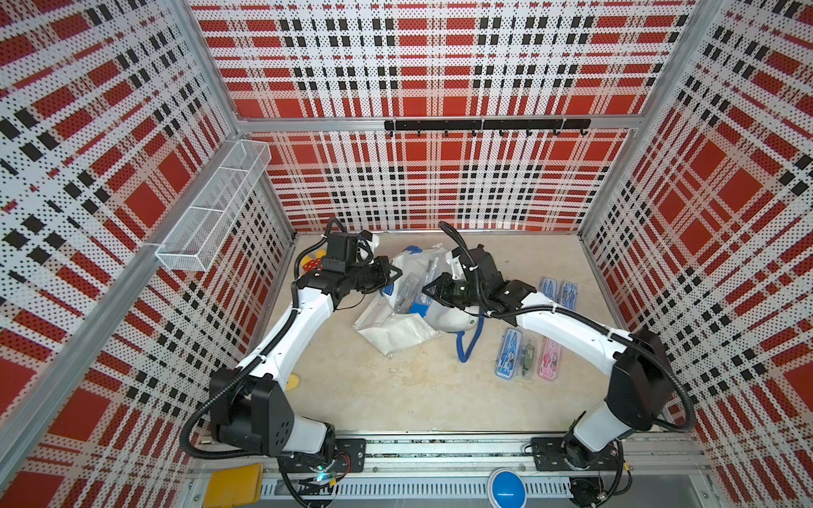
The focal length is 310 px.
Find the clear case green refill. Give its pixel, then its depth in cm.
(525, 363), 88.2 cm
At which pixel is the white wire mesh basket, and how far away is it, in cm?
(194, 244), 69.4 cm
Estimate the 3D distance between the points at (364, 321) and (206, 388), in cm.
42.8
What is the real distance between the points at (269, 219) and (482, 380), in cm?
92.0
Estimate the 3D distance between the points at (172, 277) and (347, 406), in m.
0.52
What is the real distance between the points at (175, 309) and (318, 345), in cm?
36.9
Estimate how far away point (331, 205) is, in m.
1.19
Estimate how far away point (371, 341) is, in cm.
89.6
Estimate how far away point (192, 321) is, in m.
0.75
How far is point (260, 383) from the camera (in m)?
0.42
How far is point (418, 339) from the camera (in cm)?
80.3
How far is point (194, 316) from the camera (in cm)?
76.1
